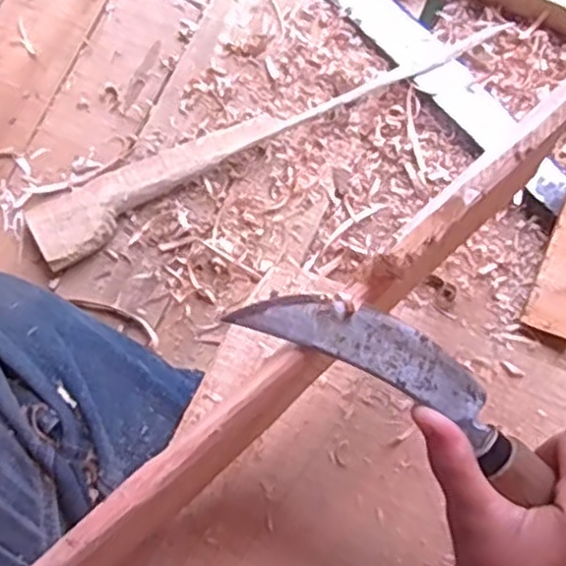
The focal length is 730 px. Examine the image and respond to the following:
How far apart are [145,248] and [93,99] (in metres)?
0.146

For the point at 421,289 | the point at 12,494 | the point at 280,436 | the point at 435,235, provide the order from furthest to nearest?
the point at 421,289
the point at 280,436
the point at 12,494
the point at 435,235

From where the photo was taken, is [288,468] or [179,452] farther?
[288,468]

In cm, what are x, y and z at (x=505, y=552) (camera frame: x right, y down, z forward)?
(8.5, 10.3, 28.4)

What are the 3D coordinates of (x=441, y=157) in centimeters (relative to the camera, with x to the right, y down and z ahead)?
(13.7, -10.9, 63.2)

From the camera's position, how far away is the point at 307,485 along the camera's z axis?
0.389 metres

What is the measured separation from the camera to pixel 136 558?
0.379 metres

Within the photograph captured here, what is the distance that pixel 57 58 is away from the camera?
0.651 meters

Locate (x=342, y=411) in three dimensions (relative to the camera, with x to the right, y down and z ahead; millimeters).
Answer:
(32, 70, 402)

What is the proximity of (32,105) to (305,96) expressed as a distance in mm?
242

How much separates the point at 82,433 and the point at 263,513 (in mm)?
103

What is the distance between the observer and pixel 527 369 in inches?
16.19

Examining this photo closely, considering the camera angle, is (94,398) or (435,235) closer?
(435,235)

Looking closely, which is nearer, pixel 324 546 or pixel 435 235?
pixel 435 235

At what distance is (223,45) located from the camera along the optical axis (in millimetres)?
654

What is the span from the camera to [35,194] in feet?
2.065

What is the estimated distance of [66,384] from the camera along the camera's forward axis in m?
0.385

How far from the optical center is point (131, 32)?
2.163ft

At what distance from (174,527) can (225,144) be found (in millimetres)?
339

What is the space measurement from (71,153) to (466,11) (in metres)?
0.373

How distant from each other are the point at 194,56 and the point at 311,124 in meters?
0.124

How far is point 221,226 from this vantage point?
0.620m

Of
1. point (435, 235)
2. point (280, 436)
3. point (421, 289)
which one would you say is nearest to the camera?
point (435, 235)
